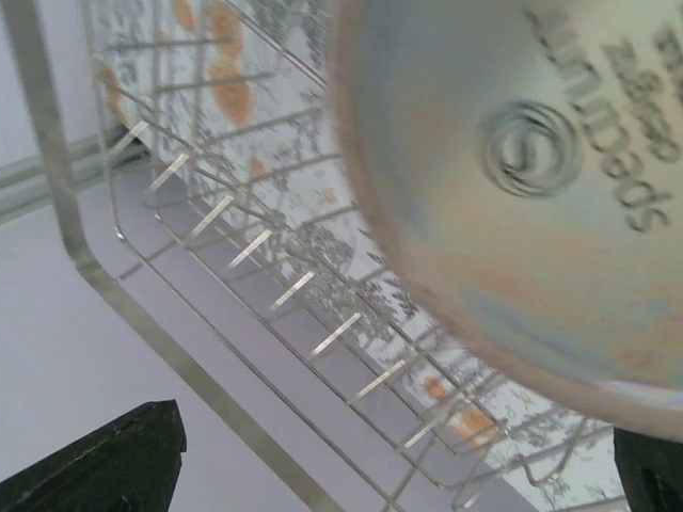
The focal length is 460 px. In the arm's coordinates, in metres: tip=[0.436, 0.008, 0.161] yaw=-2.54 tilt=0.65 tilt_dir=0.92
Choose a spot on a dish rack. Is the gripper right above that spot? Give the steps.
Dish rack: at (220, 224)
Spot straight below the gripper: (603, 163)
Error right in the image ≈ -0.288 m
Error up in the image ≈ -0.126 m
Image right, in the arm's axes = (cos(yaw), sin(yaw)) = (cos(-2.54), sin(-2.54)) = (-0.824, -0.566)
Image up, in the arm's axes = (-sin(yaw), cos(yaw)) = (0.566, -0.824)
Move = error right × image right + error up × image up = -0.288 × (-0.824, -0.566) + (-0.126) × (0.566, -0.824) = (0.166, 0.267) m
Goal = tip + move = (0.436, 0.008) + (0.166, 0.267) = (0.602, 0.275) m
Distance to move = √(0.166² + 0.267²) = 0.314 m
Lined up (within 0.02 m)? 0.314 ≥ 0.02, so no
